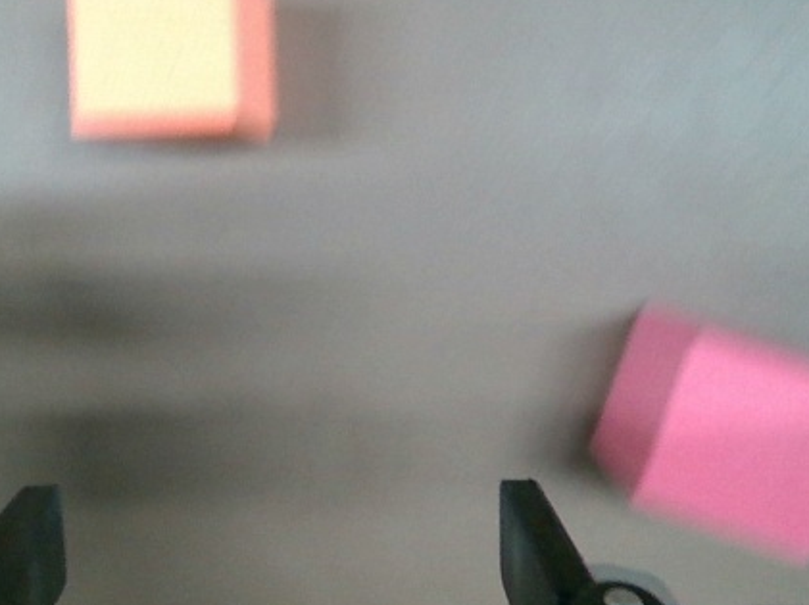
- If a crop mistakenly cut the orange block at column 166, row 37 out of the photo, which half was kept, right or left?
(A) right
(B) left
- A
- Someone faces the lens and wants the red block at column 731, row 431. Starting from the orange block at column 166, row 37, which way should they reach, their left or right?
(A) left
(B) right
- A
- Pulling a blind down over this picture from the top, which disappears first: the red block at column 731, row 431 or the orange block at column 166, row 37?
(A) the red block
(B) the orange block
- B
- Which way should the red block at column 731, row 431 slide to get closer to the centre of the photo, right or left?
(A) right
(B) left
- B
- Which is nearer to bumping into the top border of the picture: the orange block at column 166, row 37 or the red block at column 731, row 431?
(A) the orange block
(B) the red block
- A
